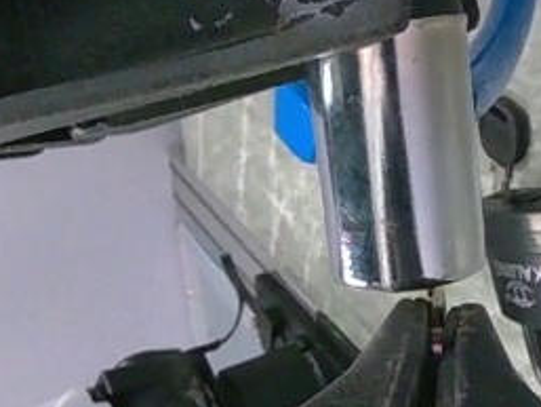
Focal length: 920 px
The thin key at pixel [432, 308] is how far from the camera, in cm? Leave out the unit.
13.3
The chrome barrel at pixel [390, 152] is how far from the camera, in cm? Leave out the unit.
13.2
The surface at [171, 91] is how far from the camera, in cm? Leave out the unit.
13.7
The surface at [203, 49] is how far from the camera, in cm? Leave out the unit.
13.2
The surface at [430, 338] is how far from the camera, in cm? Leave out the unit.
12.0
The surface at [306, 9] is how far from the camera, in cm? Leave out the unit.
12.5
